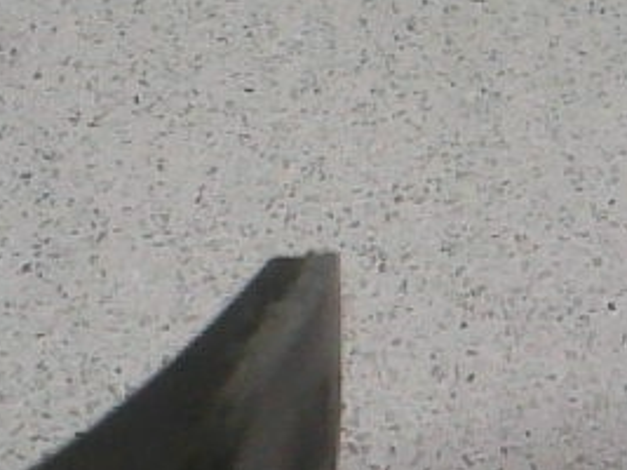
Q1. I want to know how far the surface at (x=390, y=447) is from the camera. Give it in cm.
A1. 31 cm

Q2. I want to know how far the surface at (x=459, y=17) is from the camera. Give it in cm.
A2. 37 cm

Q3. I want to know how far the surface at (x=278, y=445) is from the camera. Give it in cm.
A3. 10 cm

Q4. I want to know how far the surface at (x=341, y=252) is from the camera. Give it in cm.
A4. 33 cm

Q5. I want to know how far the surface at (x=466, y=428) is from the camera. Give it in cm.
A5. 31 cm

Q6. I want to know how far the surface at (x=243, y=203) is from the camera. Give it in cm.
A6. 34 cm

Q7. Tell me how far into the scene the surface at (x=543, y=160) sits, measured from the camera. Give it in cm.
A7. 34 cm

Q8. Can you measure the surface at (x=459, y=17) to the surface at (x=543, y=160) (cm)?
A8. 6 cm

